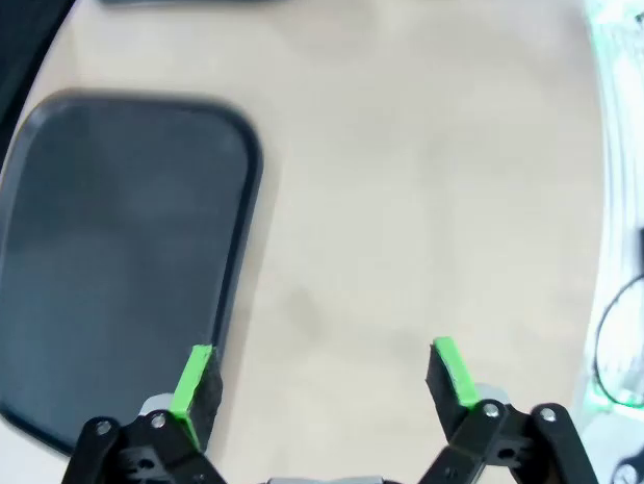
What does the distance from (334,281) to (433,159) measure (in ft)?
0.413

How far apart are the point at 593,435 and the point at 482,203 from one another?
15.27 inches

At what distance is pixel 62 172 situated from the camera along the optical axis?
28.7 centimetres

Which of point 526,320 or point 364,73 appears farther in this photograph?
point 364,73

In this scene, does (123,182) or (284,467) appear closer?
(284,467)

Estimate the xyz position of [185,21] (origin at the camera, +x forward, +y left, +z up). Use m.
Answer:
(0.308, 0.133, 0.216)

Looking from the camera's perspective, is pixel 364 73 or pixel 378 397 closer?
pixel 378 397

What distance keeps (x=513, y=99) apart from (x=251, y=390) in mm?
338

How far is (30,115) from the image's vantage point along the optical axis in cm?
28.2

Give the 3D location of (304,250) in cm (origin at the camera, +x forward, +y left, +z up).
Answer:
(28.3, 1.3, -0.6)

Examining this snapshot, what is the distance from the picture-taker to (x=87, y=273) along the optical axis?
0.277 m

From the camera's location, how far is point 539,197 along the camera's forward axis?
0.289m

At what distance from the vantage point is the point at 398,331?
27.7 cm

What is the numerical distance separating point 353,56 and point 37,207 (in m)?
0.322

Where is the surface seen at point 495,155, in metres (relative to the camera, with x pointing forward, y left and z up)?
(0.292, -0.148, 0.074)

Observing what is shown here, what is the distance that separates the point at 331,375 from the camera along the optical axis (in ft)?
0.897

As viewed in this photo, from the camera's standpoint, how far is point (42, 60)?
1.003 ft

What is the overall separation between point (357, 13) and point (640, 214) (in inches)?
19.68

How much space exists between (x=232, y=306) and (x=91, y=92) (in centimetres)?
25.3

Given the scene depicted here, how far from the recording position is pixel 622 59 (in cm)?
45.7

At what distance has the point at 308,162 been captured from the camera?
0.952 feet
